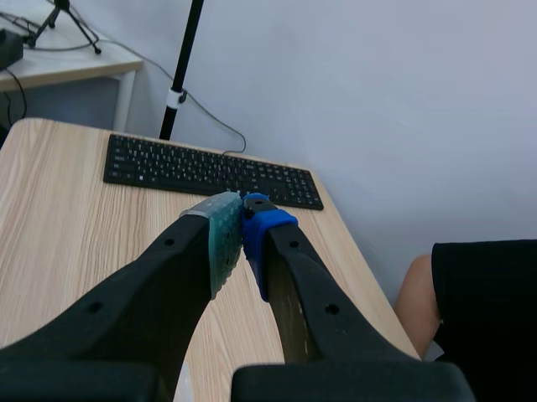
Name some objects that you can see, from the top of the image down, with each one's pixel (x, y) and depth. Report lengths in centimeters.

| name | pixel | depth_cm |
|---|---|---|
| white desk | [36, 69] | 64.7 |
| black metal pole | [176, 97] | 64.6 |
| black keyboard | [130, 162] | 54.4 |

